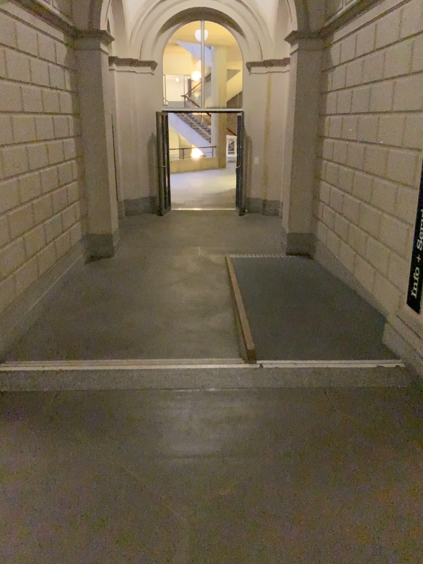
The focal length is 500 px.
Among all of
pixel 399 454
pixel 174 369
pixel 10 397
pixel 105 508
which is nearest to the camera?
pixel 105 508

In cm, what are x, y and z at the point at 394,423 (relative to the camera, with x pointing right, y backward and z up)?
(98, -273, -76)

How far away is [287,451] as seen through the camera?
99.0 inches

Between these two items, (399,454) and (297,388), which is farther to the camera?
(297,388)

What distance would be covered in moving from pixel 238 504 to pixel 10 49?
413cm

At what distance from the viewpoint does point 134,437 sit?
2.63 metres

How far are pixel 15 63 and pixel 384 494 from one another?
4.41 metres

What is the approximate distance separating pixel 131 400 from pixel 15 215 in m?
2.45

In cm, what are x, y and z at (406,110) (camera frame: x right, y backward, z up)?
(153, -392, 135)

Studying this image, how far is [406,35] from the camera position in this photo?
12.7 ft

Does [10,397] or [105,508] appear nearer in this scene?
[105,508]

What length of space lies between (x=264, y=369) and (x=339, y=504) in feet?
4.07

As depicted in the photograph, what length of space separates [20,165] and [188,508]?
3.62 metres

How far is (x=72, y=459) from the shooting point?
246cm

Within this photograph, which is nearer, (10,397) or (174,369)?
(10,397)

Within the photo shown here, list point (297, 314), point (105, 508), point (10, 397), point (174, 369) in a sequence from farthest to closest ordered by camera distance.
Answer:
point (297, 314) > point (174, 369) > point (10, 397) > point (105, 508)

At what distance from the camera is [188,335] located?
15.6 feet

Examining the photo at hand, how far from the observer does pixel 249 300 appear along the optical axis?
16.0 feet

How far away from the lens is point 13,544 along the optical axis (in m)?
1.99

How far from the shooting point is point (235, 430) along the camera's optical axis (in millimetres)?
2686

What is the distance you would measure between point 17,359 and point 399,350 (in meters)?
2.94

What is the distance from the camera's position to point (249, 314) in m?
4.43

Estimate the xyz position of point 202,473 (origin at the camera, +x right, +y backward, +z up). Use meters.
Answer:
(-0.04, -2.36, -0.89)
